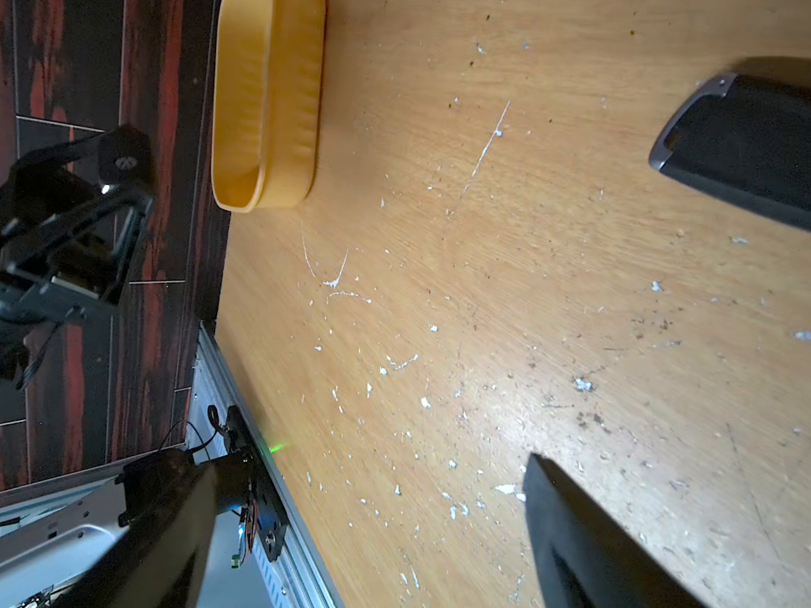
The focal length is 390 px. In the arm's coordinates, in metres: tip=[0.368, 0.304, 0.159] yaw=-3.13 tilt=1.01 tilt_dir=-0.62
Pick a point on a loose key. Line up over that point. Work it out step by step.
Loose key: at (788, 161)
Going straight down, the gripper lands at: (614, 387)
Offset right in the image ~ 0.062 m
Offset up in the image ~ 0.084 m
Image right, in the arm's axes = (cos(yaw), sin(yaw)) = (cos(-3.13), sin(-3.13)) = (-1.000, -0.012)
Image up, in the arm's axes = (-sin(yaw), cos(yaw)) = (0.012, -1.000)
Move = offset right * image right + offset up * image up = 0.062 * (-1.000, -0.012) + 0.084 * (0.012, -1.000) = (-0.061, -0.085) m
Target = tip + move = (0.368, 0.304) + (-0.061, -0.085) = (0.307, 0.219) m
Length of the move = sqrt((-0.061)**2 + (-0.085)**2) = 0.105 m
Already lined up (within 0.02 m)? 0.105 >= 0.02, so no
